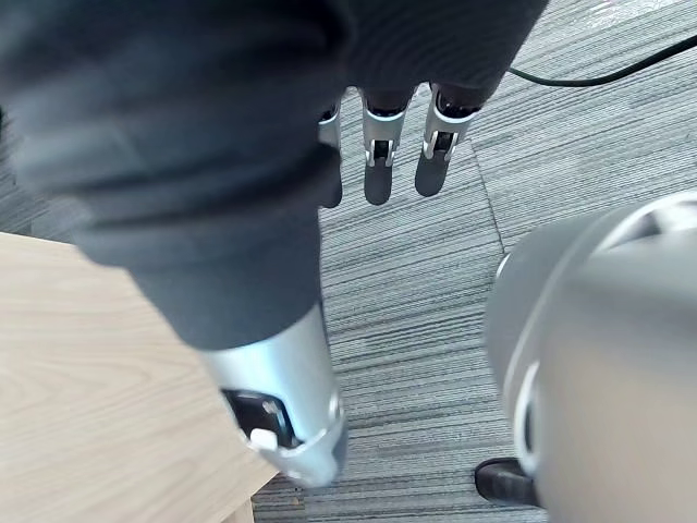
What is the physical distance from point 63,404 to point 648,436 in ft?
1.792

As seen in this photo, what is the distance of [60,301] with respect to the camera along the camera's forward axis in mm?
434

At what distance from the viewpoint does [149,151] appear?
4.2cm

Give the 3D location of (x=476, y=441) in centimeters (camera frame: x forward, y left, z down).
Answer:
(56.4, -23.3, 28.8)

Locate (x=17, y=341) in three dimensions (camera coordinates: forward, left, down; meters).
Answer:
(0.378, 0.370, 0.079)

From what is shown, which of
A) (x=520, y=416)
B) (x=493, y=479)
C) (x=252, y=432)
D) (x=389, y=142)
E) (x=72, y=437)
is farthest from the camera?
(x=493, y=479)

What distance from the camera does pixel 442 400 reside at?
1.927ft

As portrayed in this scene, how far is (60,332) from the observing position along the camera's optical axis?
1.392ft

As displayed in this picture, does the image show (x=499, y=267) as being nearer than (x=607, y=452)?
No

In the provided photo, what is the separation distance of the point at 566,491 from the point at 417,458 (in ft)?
1.852

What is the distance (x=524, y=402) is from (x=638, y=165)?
0.626 m

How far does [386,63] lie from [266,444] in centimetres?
8.2

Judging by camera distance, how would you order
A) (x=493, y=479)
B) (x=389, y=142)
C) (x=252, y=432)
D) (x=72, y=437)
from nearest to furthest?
1. (x=252, y=432)
2. (x=389, y=142)
3. (x=72, y=437)
4. (x=493, y=479)

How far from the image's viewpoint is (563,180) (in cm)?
56.0

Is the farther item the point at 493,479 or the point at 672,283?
the point at 493,479

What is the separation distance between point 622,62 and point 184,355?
91.5cm

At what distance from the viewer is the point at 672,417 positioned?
7.5cm

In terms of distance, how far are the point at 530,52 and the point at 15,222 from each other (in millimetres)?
1465

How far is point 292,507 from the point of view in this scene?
2.143 ft

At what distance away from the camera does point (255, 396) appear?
0.210 feet

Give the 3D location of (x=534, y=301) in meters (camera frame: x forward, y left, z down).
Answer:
(0.127, -0.075, 0.011)

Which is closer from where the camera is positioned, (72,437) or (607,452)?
(607,452)

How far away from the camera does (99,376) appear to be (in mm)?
460
